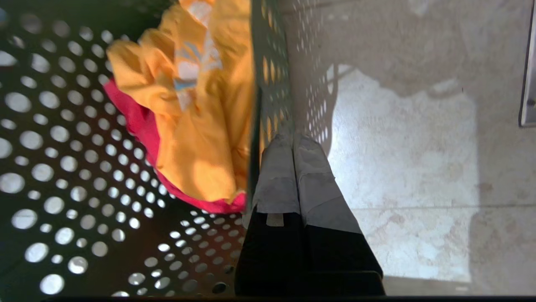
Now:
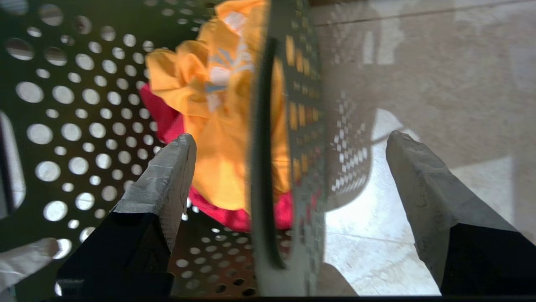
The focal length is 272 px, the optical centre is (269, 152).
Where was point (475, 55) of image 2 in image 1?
[431, 30]
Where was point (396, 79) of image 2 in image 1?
[362, 60]
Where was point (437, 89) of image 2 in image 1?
[401, 66]
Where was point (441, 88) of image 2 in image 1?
[404, 64]
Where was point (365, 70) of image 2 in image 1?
[332, 53]
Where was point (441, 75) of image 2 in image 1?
[403, 52]
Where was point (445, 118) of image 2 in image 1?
[410, 92]
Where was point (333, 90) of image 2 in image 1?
[305, 77]
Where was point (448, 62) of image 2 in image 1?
[408, 39]
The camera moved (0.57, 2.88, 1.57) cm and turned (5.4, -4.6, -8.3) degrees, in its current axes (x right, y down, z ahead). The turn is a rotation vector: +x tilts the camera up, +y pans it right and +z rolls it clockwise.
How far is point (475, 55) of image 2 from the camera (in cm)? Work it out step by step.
Same point in image 1: (431, 30)
Lens distortion: small
Corrected for the turn = (431, 30) rotated by (-5.4, 4.6, 8.3) degrees = (471, 80)
Disparity in y = 80 − 55 = 25 px
Pixels from centre = 80 − 152 = -72 px
Depth = (focal length × move down − pixels from centre × move ahead) ÷ disparity = (272 × 2.88 − (-72) × 1.57) ÷ 25 = (783.36 − (-113.04)) ÷ 25 = 896.4 ÷ 25 = 35.9 cm
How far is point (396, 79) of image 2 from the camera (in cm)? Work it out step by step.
Same point in image 1: (362, 60)
Lens distortion: small
Corrected for the turn = (362, 60) rotated by (-5.4, 4.6, 8.3) degrees = (395, 101)
Disparity in y = 101 − 79 = 22 px
Pixels from centre = 101 − 152 = -51 px
Depth = (focal length × move down − pixels from centre × move ahead) ÷ disparity = (272 × 2.88 − (-51) × 1.57) ÷ 22 = (783.36 − (-80.07)) ÷ 22 = 863.43 ÷ 22 = 39.2 cm
